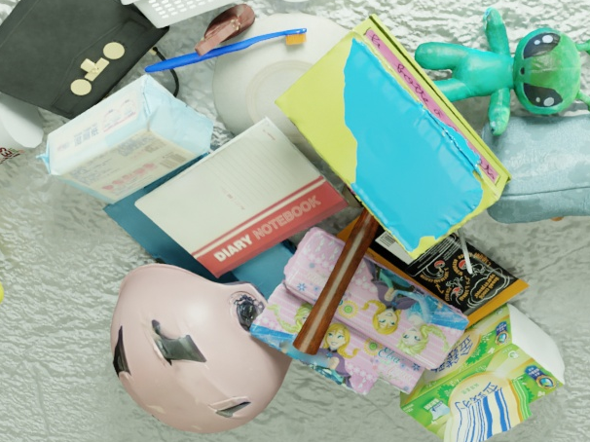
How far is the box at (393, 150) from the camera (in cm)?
90.0
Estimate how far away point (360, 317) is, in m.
1.07
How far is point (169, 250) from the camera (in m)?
1.11
